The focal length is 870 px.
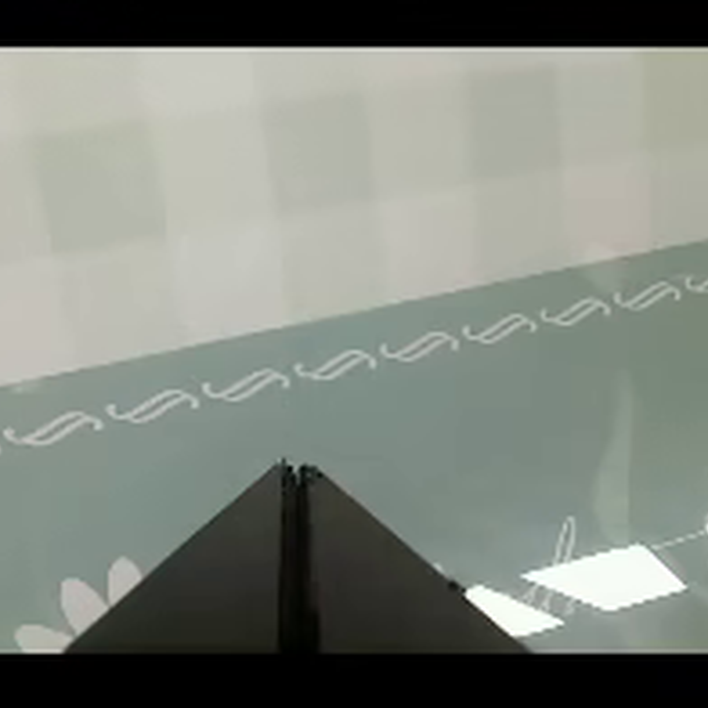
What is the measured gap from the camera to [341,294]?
322mm

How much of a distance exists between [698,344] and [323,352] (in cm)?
17.2

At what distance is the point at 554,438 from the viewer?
1.200 feet

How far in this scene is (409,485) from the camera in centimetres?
34.6

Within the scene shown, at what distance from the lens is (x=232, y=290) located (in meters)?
0.307

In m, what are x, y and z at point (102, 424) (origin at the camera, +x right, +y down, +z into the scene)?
(-0.088, 0.025, 0.299)

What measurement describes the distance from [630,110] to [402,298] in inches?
4.67

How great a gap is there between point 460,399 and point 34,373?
162 millimetres

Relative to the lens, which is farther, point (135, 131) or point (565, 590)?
point (565, 590)

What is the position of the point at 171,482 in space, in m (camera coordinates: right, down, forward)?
(-0.066, 0.047, 0.311)

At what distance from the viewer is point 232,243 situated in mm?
303

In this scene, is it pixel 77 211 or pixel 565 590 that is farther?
pixel 565 590

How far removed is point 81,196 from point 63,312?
0.128 feet

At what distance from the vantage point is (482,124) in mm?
328

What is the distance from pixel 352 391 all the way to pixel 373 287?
0.041 metres

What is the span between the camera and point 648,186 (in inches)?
14.12

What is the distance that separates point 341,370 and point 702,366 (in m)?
0.168

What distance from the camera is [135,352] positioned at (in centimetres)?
29.9

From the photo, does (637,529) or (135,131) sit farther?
(637,529)

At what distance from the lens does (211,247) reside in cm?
30.1

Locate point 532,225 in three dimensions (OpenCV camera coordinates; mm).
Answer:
(70, -50, 344)
